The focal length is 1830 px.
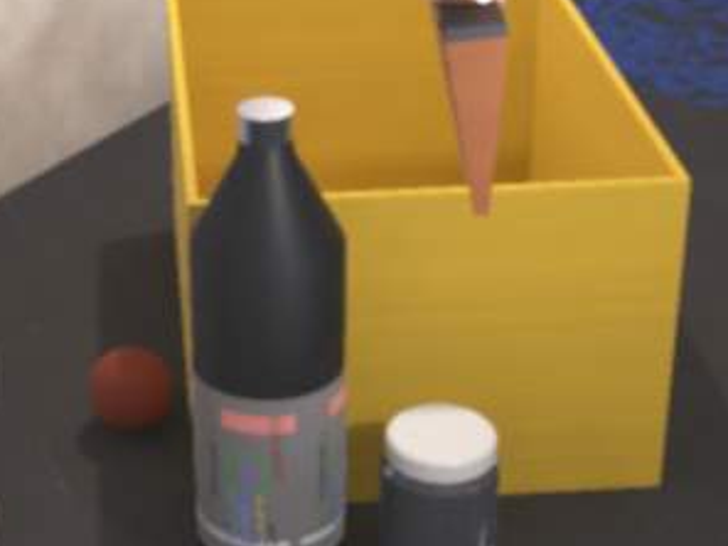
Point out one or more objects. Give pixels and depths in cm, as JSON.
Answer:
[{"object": "ball", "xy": [129, 389], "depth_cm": 122.4}, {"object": "bottle", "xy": [269, 379], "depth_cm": 100.1}, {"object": "jar", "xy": [439, 520], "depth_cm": 102.7}]

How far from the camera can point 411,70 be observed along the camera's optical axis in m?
1.479

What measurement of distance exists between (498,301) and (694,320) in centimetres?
31.9

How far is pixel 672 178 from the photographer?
1.111m

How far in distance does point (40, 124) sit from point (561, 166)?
0.490 m

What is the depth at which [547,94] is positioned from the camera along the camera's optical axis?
1446 millimetres

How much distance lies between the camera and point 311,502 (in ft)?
3.441

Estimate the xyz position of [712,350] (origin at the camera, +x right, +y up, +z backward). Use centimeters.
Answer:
(25.3, -5.6, -136.6)

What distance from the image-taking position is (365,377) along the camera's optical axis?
1.146 m

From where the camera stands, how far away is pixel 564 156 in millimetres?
1400

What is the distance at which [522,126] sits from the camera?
1.516 metres

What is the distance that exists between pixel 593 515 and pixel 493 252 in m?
0.192

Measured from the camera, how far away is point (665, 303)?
1.148 meters

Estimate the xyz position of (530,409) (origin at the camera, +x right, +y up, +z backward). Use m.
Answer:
(0.104, -0.086, -1.173)
